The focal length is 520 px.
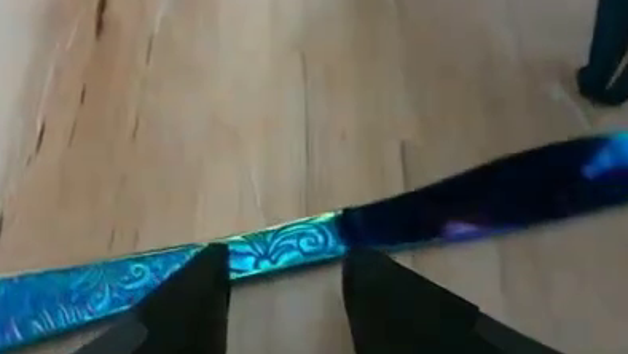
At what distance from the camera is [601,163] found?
0.474 ft

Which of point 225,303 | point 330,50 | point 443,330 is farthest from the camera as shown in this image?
point 330,50

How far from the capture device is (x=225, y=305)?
0.092m

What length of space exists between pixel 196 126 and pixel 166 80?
0.059 ft

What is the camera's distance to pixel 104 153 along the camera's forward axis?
12.4 cm

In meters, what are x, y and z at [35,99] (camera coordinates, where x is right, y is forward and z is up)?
(-0.074, 0.129, 0.021)

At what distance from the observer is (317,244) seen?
12.0 cm

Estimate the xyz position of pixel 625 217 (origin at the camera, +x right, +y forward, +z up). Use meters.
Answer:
(0.076, 0.138, -0.010)

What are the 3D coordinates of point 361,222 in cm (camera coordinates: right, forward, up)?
(1.1, 12.5, -1.1)

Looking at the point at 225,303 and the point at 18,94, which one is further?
the point at 18,94

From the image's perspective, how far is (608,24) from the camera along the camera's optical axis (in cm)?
14.9

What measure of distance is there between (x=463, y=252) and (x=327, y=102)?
0.170ft

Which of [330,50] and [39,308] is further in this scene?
[330,50]

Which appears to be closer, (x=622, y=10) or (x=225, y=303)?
(x=225, y=303)

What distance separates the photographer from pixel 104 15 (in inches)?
5.82

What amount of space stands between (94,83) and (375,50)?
8.1 centimetres

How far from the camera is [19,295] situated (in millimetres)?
102

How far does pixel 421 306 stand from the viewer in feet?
0.259

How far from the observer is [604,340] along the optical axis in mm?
120

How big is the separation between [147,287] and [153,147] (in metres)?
0.037

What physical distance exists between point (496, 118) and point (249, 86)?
6.8 cm

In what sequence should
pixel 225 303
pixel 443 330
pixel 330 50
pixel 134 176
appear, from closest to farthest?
pixel 443 330 → pixel 225 303 → pixel 134 176 → pixel 330 50

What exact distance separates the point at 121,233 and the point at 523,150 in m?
0.105
